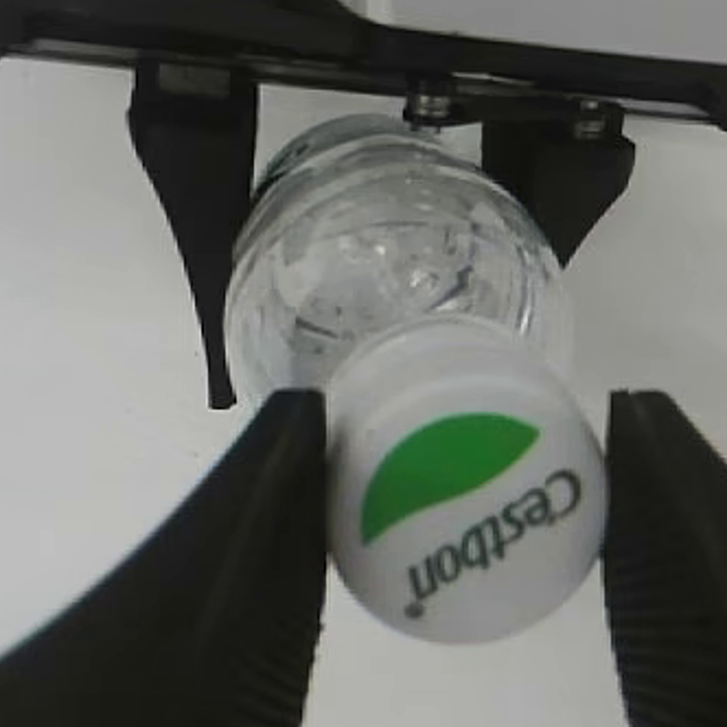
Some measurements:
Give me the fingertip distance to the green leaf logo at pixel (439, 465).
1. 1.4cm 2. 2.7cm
1.
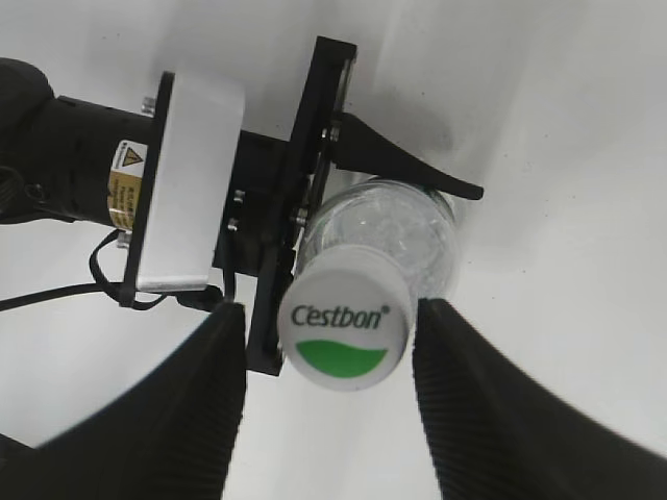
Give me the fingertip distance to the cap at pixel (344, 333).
0.7cm
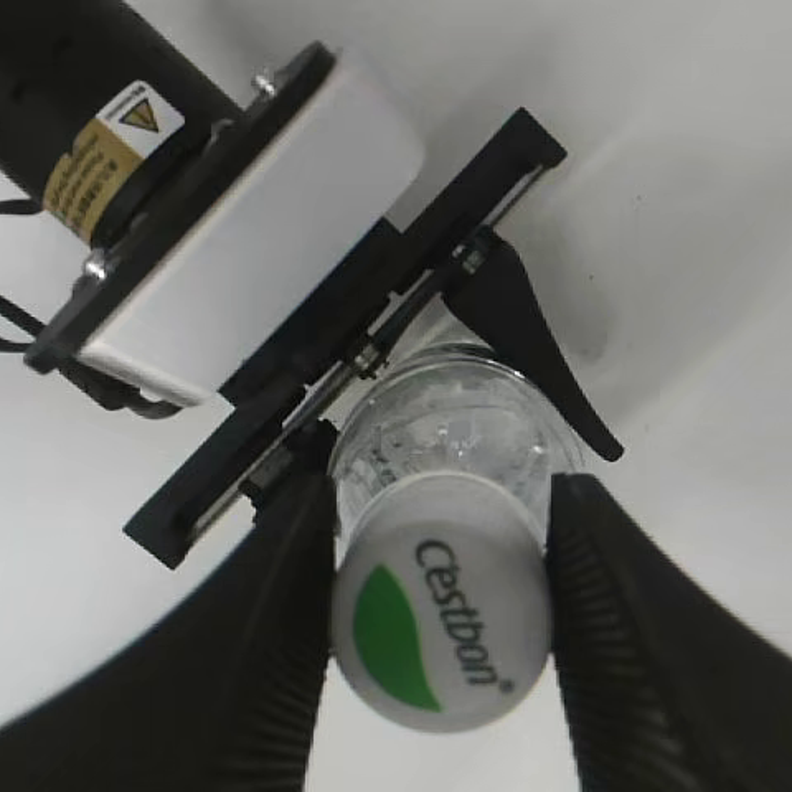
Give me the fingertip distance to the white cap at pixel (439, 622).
1.7cm
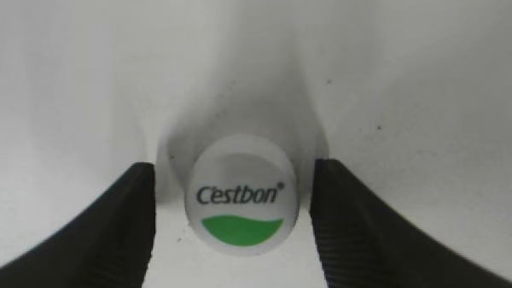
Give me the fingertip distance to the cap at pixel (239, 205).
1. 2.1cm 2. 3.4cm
1.
